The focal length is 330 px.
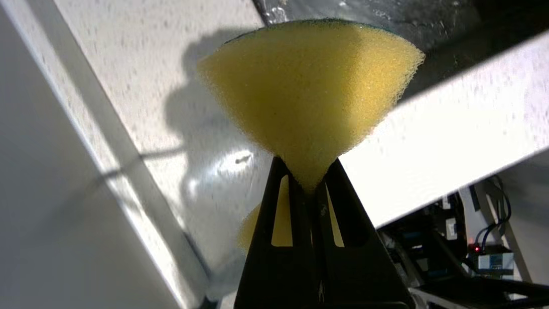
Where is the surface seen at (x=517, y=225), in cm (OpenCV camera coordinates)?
(84.1, 24.7, 110.3)

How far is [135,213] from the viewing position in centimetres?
27.2

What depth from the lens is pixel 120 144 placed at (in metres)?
0.285

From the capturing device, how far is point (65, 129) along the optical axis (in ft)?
0.820

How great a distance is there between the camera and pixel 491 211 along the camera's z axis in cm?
102.2

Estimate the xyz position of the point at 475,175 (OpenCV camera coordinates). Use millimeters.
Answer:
(195, 20, 311)

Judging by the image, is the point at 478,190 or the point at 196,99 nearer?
the point at 196,99

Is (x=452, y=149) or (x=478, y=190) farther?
(x=478, y=190)

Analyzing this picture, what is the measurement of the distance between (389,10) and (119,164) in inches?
18.06

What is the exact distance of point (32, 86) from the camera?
24.0 cm

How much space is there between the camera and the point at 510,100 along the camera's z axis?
0.300 metres

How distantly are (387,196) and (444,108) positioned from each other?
0.098 m

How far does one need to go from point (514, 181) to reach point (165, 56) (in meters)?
1.109

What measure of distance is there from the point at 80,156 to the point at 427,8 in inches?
20.65

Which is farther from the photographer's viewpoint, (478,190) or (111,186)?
(478,190)

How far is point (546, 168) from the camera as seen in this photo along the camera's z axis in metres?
0.831

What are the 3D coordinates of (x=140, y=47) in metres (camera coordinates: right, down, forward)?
(-0.119, -0.095, 0.294)

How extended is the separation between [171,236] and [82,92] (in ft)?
0.470

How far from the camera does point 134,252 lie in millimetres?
261

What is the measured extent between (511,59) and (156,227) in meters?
0.352

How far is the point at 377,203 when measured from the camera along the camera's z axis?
315 mm
